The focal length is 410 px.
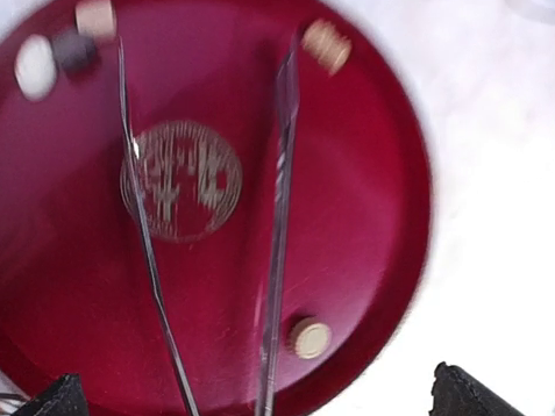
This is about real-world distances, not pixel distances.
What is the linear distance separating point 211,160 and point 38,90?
0.119 metres

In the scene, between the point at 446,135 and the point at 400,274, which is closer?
the point at 400,274

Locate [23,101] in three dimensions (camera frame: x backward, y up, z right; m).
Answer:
(-0.222, 0.067, -0.161)

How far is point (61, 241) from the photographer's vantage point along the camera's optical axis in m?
0.214

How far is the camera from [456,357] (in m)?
0.251

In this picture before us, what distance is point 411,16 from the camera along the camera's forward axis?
0.291 meters

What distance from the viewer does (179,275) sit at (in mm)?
223

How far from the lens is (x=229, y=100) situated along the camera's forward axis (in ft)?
0.806

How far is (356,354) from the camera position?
0.222 meters

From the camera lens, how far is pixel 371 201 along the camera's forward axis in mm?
252

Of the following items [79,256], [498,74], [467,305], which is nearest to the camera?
[79,256]

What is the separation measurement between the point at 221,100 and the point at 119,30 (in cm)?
8.7

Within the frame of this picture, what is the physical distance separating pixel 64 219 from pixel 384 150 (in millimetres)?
202

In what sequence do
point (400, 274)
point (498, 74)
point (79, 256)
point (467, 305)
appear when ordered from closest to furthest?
point (79, 256) → point (400, 274) → point (467, 305) → point (498, 74)

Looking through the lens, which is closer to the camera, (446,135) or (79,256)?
(79,256)

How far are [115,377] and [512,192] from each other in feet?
0.986

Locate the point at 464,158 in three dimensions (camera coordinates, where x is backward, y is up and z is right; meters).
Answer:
(-0.276, 0.035, 0.136)

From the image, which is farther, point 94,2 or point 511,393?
point 511,393

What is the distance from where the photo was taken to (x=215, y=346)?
0.724 feet

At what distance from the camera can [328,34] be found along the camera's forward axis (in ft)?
0.828

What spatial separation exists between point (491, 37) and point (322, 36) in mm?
172

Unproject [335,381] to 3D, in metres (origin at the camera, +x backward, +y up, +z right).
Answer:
(-0.214, -0.097, 0.033)

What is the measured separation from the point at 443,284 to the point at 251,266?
5.09 inches
